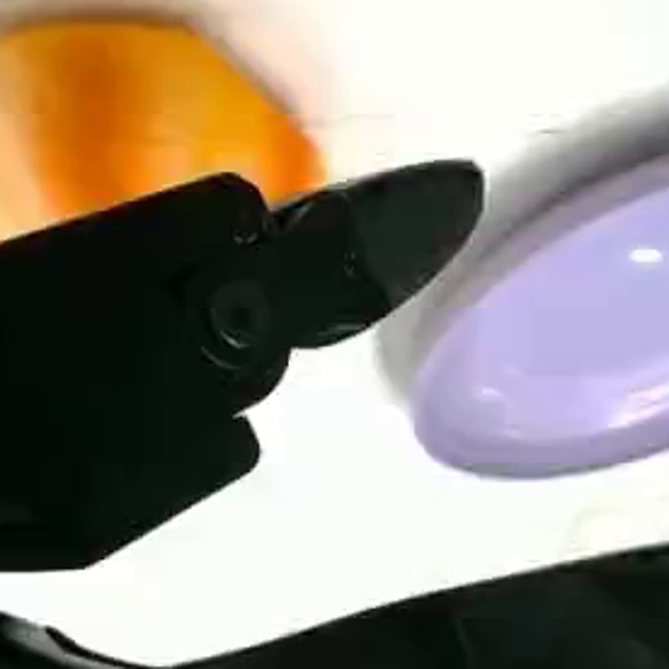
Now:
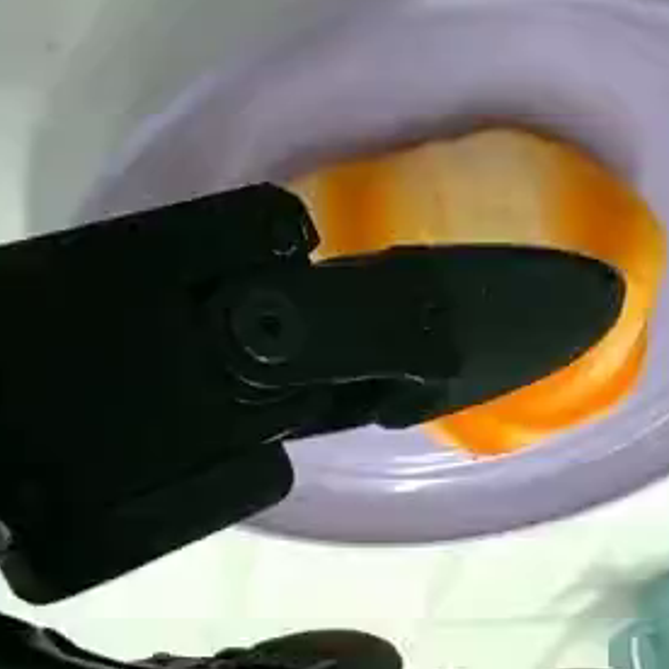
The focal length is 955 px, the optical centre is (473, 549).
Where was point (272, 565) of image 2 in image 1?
[484, 492]
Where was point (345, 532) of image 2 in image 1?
[558, 467]
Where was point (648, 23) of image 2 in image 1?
out of view
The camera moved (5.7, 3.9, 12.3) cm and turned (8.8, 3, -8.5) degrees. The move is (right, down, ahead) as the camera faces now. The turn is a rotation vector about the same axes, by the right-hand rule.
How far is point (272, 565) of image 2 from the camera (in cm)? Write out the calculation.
In image 1: (484, 492)
Lens distortion: small
Without the rotation = (484, 492) rotated by (-8.8, -3, 8.5) degrees = (431, 637)
Parallax in x = 431 − 272 = 159 px
Pixels from centre = 431 − 473 = -42 px
Depth = (focal length × move right − pixels from centre × move ahead) ÷ parallax = (955 × 5.7 − (-42) × 12.3) ÷ 159 = (5443.5 − (-516.6)) ÷ 159 = 5960.1 ÷ 159 = 37.5 cm
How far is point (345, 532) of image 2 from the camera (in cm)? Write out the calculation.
In image 1: (558, 467)
Lens distortion: small
Without the rotation = (558, 467) rotated by (-8.8, -3, 8.5) degrees = (508, 623)
Parallax in x = 508 − 345 = 163 px
Pixels from centre = 508 − 473 = 35 px
Depth = (focal length × move right − pixels from centre × move ahead) ÷ parallax = (955 × 5.7 − 35 × 12.3) ÷ 163 = (5443.5 − 430.5) ÷ 163 = 5013 ÷ 163 = 30.8 cm
